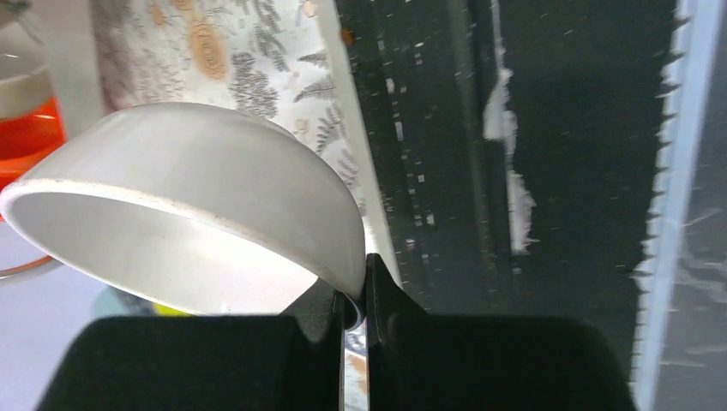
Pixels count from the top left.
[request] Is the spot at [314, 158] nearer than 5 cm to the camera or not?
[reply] nope
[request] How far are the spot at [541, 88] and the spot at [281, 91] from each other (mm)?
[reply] 158 mm
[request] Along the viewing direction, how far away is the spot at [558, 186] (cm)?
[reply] 17.1 cm
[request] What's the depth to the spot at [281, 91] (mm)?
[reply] 241 mm
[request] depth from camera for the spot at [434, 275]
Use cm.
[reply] 25.0 cm
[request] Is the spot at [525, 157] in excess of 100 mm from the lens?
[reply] yep
